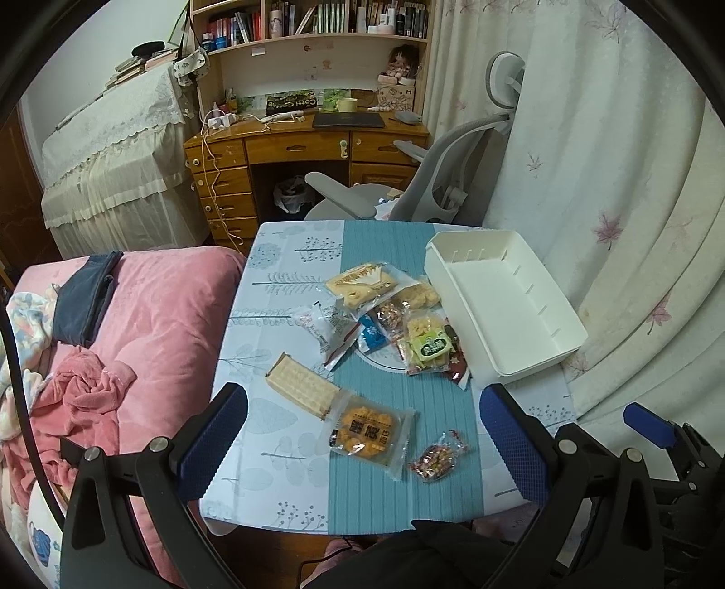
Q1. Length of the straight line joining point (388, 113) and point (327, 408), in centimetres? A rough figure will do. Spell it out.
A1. One hundred forty-four centimetres.

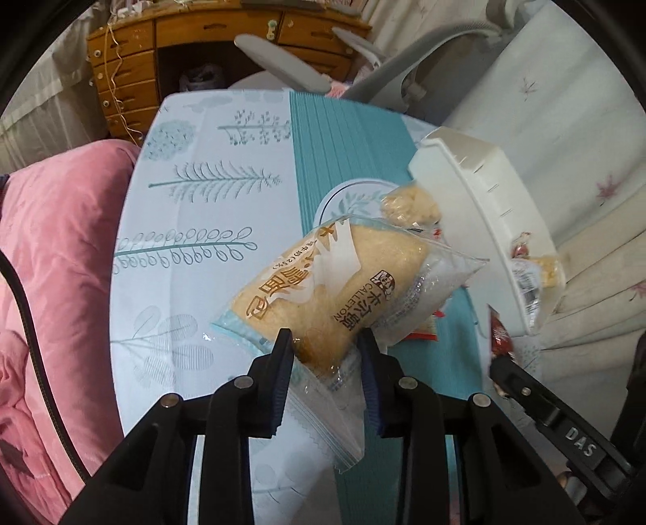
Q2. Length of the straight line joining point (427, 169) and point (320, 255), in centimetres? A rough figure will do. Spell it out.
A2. Twenty-seven centimetres.

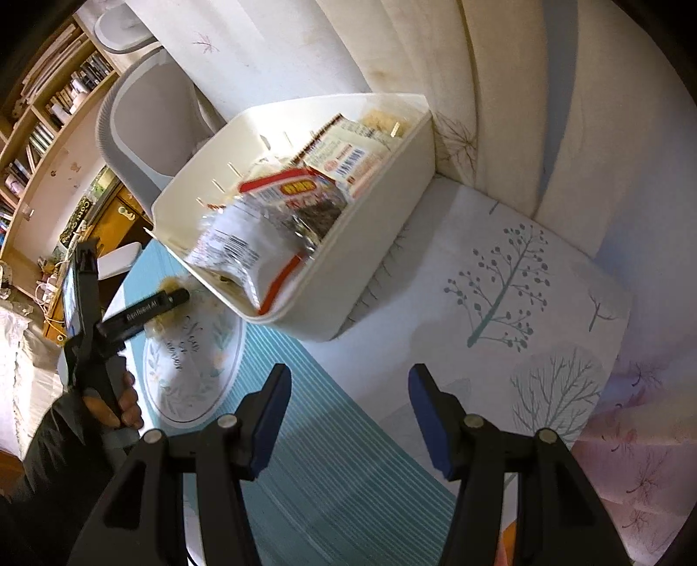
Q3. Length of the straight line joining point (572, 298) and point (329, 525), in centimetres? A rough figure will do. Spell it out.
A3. Twenty-seven centimetres.

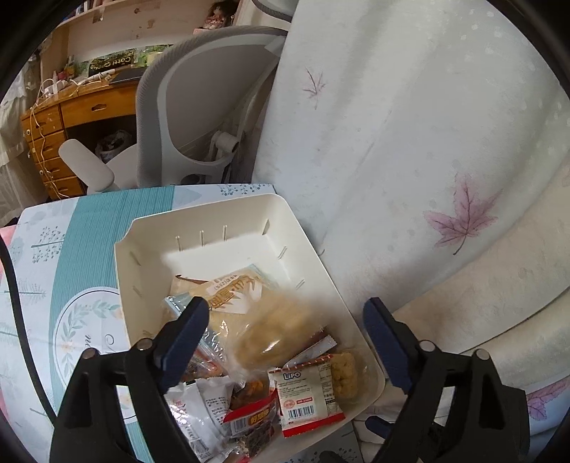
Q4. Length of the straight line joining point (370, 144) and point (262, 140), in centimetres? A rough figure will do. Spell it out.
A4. Twenty-six centimetres.

